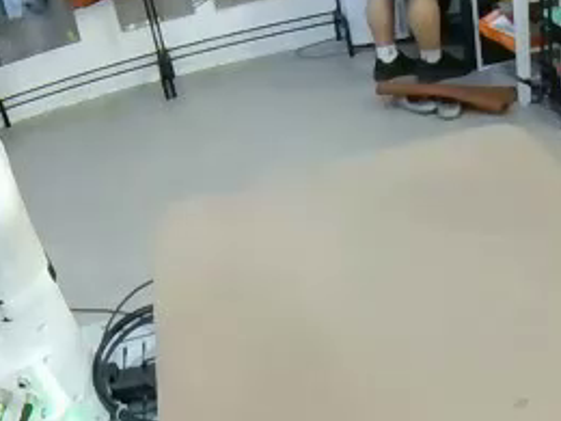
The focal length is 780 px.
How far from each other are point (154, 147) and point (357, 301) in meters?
2.89

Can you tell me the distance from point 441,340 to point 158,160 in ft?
9.34

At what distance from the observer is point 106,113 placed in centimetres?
422.5

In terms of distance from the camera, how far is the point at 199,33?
4.36 metres

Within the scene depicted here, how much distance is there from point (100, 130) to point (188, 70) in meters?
0.70

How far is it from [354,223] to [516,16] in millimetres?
2501

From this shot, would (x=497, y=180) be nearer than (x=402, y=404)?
No

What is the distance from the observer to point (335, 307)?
893mm

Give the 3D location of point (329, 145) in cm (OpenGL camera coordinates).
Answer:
(20.0, 27.4, -330.8)

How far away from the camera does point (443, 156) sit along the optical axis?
45.76 inches

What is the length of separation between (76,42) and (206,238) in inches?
137.14

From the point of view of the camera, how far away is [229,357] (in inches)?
33.69

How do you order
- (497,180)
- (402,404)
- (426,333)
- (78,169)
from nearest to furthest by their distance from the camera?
(402,404) < (426,333) < (497,180) < (78,169)

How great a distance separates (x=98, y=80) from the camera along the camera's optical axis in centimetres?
439.0

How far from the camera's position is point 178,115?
3.97m

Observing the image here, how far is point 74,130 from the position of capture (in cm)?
412.3

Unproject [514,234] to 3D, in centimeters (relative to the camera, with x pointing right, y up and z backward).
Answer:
(29.2, -2.7, -95.3)

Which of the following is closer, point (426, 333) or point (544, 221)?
point (426, 333)

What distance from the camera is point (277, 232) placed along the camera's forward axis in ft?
3.49

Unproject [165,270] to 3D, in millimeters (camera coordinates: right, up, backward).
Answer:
(-155, -78, -1042)

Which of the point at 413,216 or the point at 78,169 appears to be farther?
the point at 78,169

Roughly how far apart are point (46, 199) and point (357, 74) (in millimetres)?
1669

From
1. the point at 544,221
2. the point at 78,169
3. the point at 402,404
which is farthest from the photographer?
the point at 78,169
